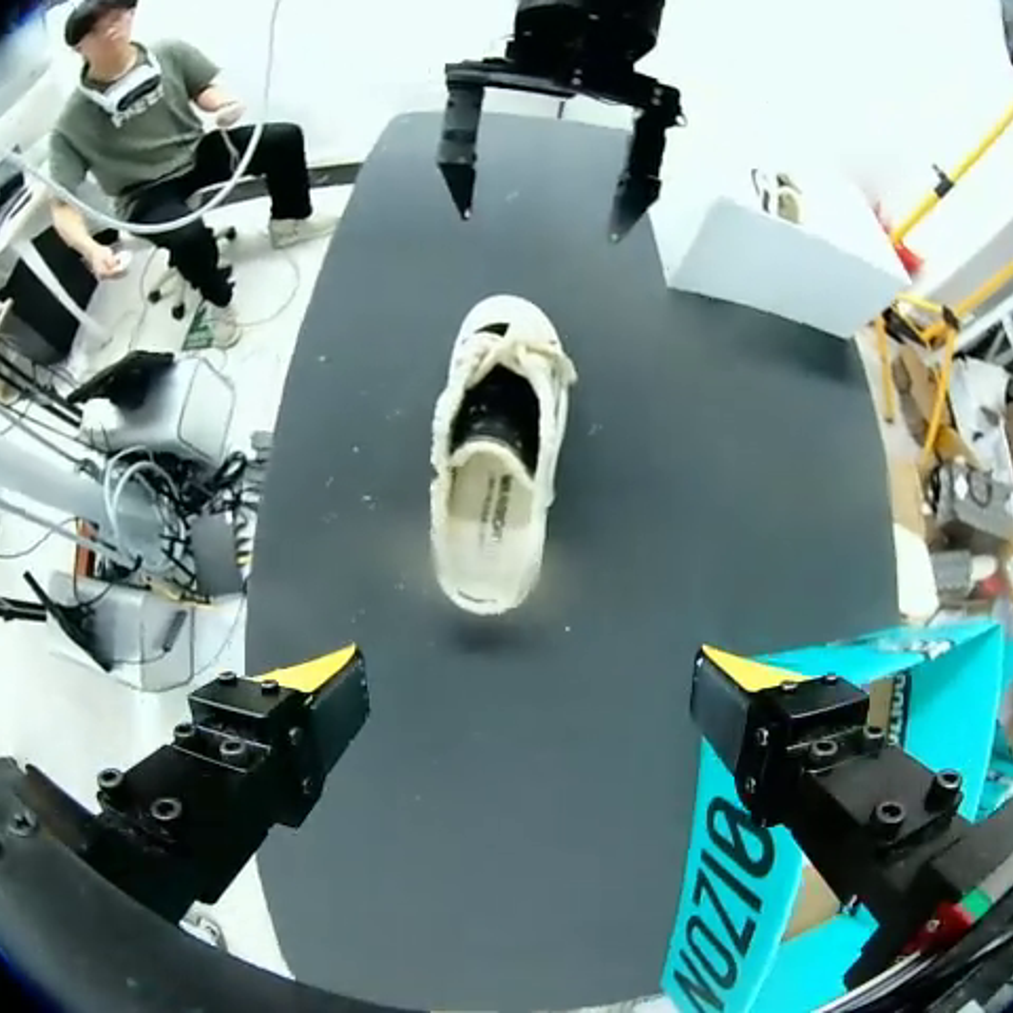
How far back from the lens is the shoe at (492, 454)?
The camera is 29.1 centimeters from the shoe at (492, 454).
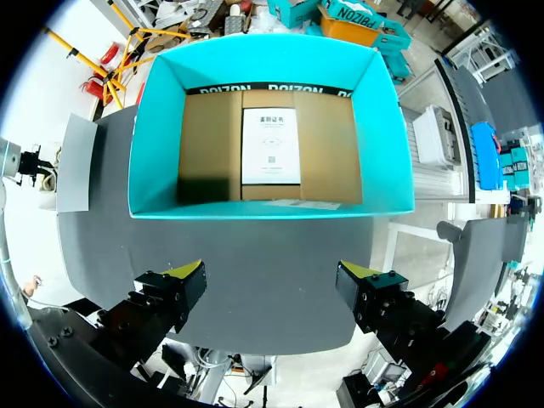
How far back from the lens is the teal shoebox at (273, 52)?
The camera is 23.1 centimeters from the teal shoebox at (273, 52).
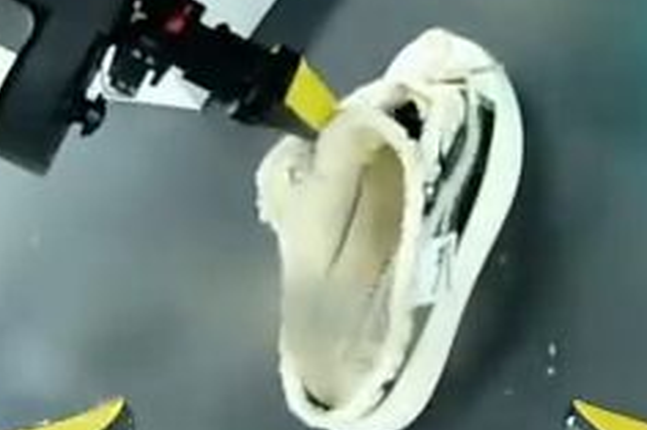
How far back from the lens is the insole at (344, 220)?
The camera is 32.0 centimeters from the insole at (344, 220).
